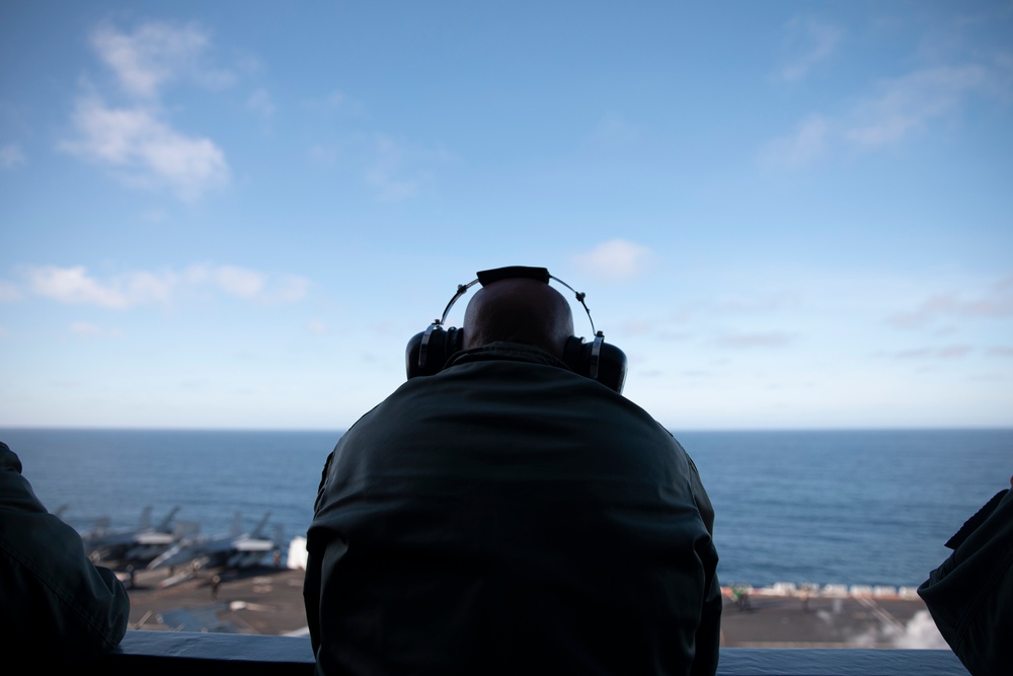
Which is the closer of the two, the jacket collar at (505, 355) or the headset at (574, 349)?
jacket collar
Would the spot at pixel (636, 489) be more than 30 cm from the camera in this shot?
yes
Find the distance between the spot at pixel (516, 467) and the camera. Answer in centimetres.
66.0
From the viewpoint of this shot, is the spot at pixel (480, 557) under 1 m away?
yes
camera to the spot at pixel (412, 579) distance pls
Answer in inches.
25.4
